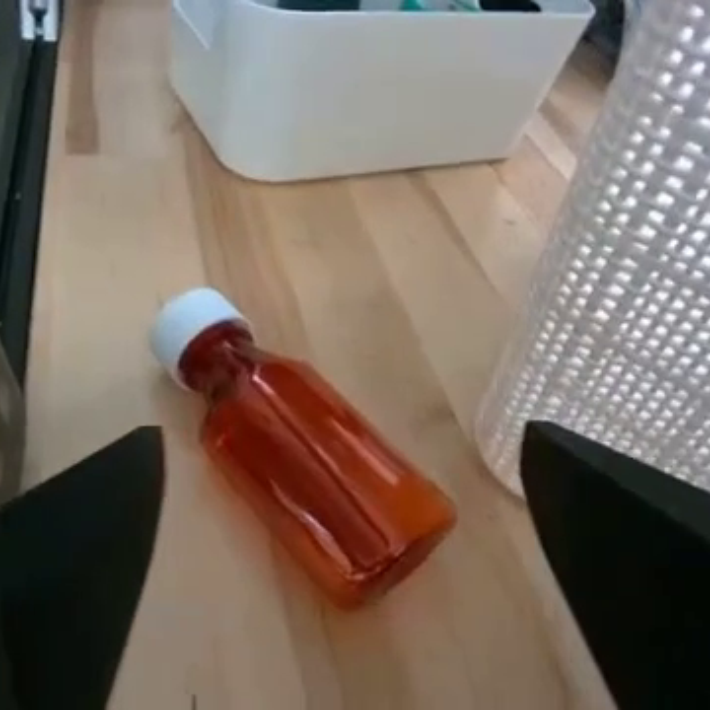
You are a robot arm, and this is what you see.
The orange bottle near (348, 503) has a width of 3.9 centimeters.
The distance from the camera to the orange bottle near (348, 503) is 16.4 centimeters.
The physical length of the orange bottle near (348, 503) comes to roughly 10.5 centimeters.
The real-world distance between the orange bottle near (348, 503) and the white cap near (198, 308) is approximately 7.7 centimeters.
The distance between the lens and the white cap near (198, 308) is 20.1 centimeters.
